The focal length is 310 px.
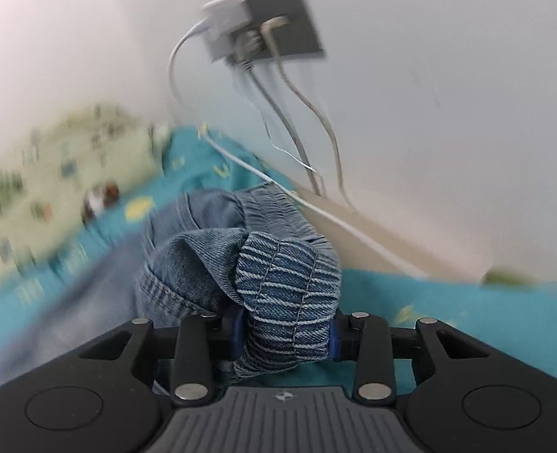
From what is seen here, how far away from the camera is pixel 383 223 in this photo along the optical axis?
37.3cm

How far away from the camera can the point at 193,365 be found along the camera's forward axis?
6.6 centimetres

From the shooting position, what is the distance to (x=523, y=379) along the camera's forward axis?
48 millimetres

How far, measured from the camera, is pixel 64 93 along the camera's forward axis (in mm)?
1024

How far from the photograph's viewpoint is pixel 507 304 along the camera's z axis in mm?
173

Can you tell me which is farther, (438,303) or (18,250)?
(18,250)

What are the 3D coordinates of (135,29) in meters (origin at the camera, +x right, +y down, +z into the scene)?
(-0.545, -0.741, 0.924)

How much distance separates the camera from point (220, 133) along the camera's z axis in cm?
75.0

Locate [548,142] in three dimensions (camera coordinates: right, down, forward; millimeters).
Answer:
(173, -54, 139)

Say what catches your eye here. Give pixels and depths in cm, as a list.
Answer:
- grey wall socket (298,26): 27.5 cm

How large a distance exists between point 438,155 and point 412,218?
9.8 cm

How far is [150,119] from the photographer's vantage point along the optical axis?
1264mm

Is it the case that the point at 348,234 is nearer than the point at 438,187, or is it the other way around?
the point at 438,187

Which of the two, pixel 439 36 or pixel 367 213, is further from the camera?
pixel 367 213

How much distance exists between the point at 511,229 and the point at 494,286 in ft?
0.184

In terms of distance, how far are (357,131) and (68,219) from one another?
2.017 ft

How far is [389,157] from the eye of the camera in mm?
298

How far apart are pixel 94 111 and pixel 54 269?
30.97 inches
